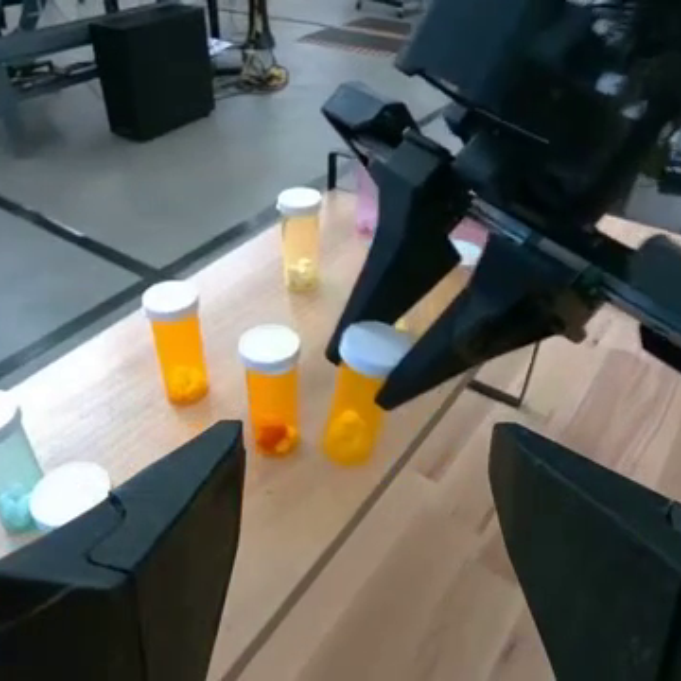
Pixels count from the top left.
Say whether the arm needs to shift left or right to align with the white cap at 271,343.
My answer: left.
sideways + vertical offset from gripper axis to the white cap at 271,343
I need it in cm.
Move the gripper 3.3 centimeters to the left and 3.2 centimeters down.
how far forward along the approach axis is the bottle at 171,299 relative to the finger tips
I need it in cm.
17.9 centimeters ahead.
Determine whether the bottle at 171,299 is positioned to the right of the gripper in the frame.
no
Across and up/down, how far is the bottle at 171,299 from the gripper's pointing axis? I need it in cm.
To center the bottle at 171,299 on the tool axis, the gripper moves 8.2 centimeters to the left and 2.2 centimeters down.
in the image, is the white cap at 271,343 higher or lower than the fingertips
In the image, the white cap at 271,343 appears higher than the fingertips.
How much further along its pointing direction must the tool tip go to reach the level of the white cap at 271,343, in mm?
About 148 millimeters, forward only.
